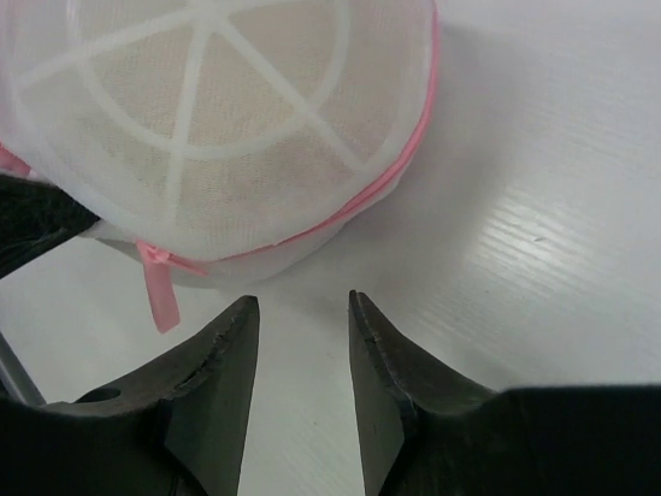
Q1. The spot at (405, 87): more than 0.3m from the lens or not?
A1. no

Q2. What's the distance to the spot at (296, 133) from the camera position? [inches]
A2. 6

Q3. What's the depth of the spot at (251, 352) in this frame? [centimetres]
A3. 13

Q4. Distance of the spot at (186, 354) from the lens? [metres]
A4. 0.10

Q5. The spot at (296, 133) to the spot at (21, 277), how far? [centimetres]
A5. 37

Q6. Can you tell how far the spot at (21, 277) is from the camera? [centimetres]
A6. 40

